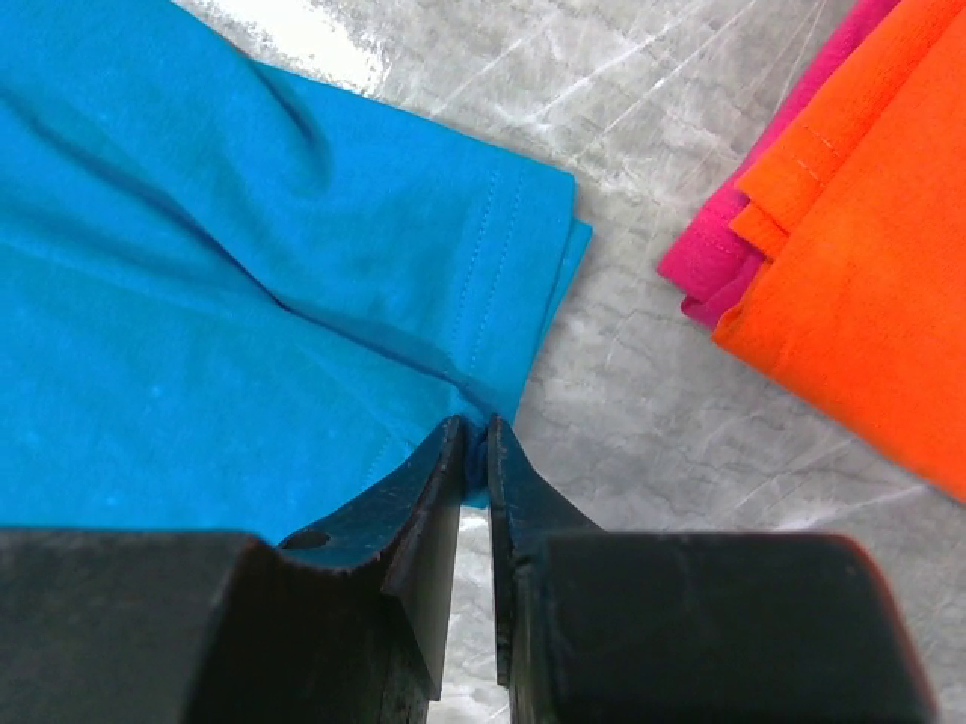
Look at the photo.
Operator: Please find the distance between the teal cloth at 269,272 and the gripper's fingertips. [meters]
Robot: 0.068m
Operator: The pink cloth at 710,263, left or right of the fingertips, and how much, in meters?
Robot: 0.059m to the right
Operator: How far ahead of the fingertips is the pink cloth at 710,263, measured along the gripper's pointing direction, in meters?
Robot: 0.033m
